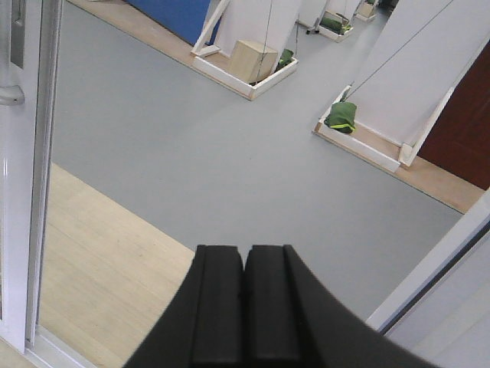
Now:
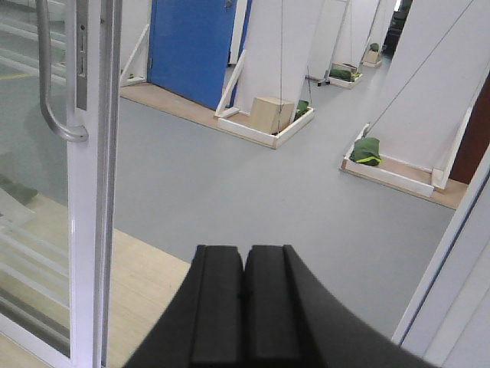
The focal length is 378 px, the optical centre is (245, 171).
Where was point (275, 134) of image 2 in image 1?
[253, 84]
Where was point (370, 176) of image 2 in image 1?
[341, 143]
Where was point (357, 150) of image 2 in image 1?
[333, 115]
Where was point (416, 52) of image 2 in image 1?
[413, 19]
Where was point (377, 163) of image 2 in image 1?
[350, 131]
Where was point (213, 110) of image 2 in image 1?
[191, 45]
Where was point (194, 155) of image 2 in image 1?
[163, 95]
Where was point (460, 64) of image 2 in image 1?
[453, 41]
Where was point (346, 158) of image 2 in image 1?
[321, 121]
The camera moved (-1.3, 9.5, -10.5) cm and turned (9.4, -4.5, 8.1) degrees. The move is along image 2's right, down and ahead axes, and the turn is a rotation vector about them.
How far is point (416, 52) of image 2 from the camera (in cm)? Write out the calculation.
Same point in image 1: (413, 19)
Lens distortion: small
Corrected for the turn = (413, 19) rotated by (-9.4, 4.5, -8.1) degrees = (420, 60)
Parallax in y = 60 - 52 = 8 px, too small to triangulate
Depth by eye ≈ 291.5 cm
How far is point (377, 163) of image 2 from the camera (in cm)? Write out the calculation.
Same point in image 1: (350, 131)
Lens distortion: small
Corrected for the turn = (350, 131) rotated by (-9.4, 4.5, -8.1) degrees = (379, 176)
Parallax in y = 176 - 163 = 13 px
Pixels from centre = 176 - 171 = 5 px
Depth = (focal length × move down - pixels from centre × move ahead) / parallax = (378 × 9.5 - 5 × (-10.5)) / 13 = (3591 - (-52.5)) / 13 = 3643.5 / 13 = 280.3 cm
